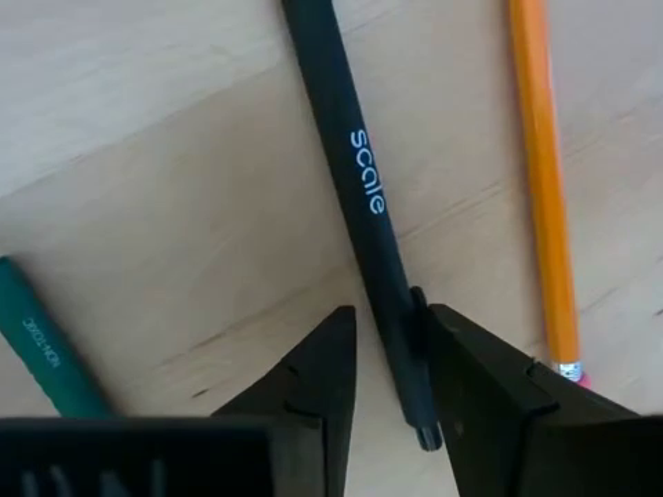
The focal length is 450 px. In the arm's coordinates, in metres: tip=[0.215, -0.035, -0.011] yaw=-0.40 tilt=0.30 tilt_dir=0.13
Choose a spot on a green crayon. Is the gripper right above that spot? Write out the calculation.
Green crayon: pixel (35, 340)
Spot straight below the gripper: (387, 331)
Error right in the image ≈ -0.074 m
Error up in the image ≈ 0.007 m, ignoring height (the point only appears below the landing spot because of the viewpoint)
Image right, in the arm's axes = (cos(yaw), sin(yaw)) = (cos(-0.40), sin(-0.40)) = (0.921, -0.389)
Image up, in the arm's axes = (-sin(yaw), cos(yaw)) = (0.389, 0.921)
Move = error right × image right + error up × image up = -0.074 × (0.921, -0.389) + 0.007 × (0.389, 0.921) = (-0.065, 0.035) m
Goal = tip + move = (0.215, -0.035) + (-0.065, 0.035) = (0.150, 0.000) m
Length of the move = √((-0.065)² + 0.035²) = 0.074 m
Lined up (within 0.02 m)? 0.074 ≥ 0.02, so no
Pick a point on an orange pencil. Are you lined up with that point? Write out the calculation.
Orange pencil: pixel (540, 180)
Spot straight below the gripper: (387, 331)
Error right in the image ≈ 0.039 m
Error up in the image ≈ 0.036 m
Image right, in the arm's axes = (cos(yaw), sin(yaw)) = (cos(-0.40), sin(-0.40)) = (0.921, -0.389)
Image up, in the arm's axes = (-sin(yaw), cos(yaw)) = (0.389, 0.921)
Move = error right × image right + error up × image up = 0.039 × (0.921, -0.389) + 0.036 × (0.389, 0.921) = (0.050, 0.018) m
Goal = tip + move = (0.215, -0.035) + (0.050, 0.018) = (0.265, -0.017) m
Length of the move = √(0.050² + 0.018²) = 0.053 m
Lined up (within 0.02 m)? 0.053 ≥ 0.02, so no
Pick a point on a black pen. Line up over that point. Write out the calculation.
Black pen: pixel (357, 193)
Spot straight below the gripper: (387, 331)
Error right in the image ≈ -0.009 m
Error up in the image ≈ 0.033 m
Image right, in the arm's axes = (cos(yaw), sin(yaw)) = (cos(-0.40), sin(-0.40)) = (0.921, -0.389)
Image up, in the arm's axes = (-sin(yaw), cos(yaw)) = (0.389, 0.921)
Move = error right × image right + error up × image up = -0.009 × (0.921, -0.389) + 0.033 × (0.389, 0.921) = (0.005, 0.034) m
Goal = tip + move = (0.215, -0.035) + (0.005, 0.034) = (0.220, -0.001) m
Length of the move = √(0.005² + 0.034²) = 0.034 m
Lined up before moving (within 0.02 m)? 0.034 ≥ 0.02, so no
